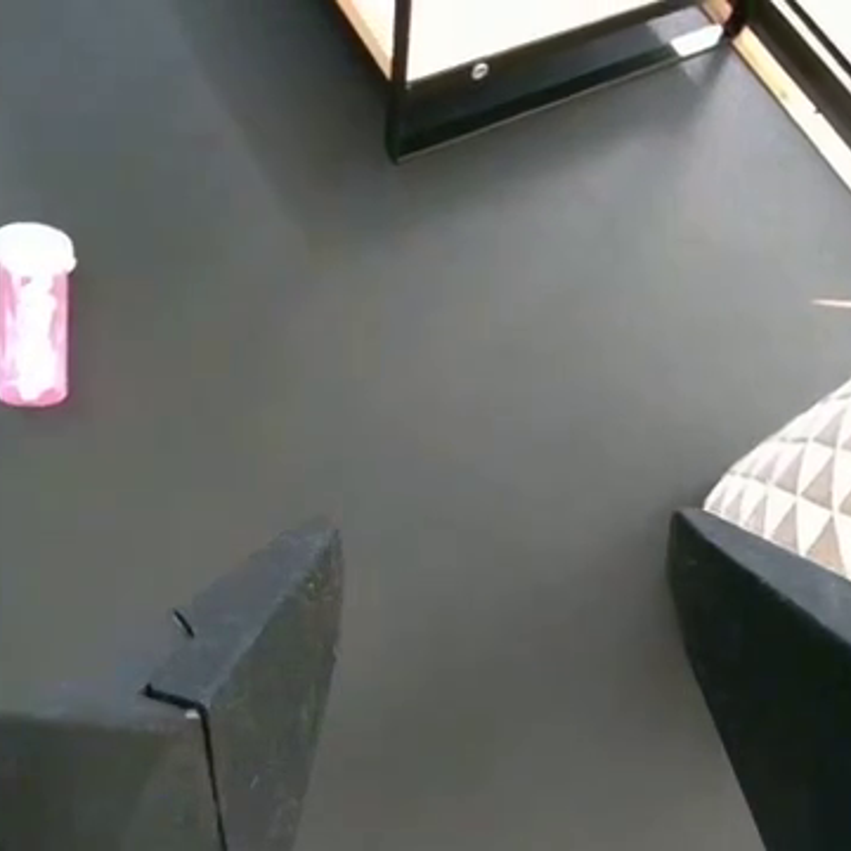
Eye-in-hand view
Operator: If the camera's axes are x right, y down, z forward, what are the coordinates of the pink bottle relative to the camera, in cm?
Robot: (-15.2, -6.3, 28.0)
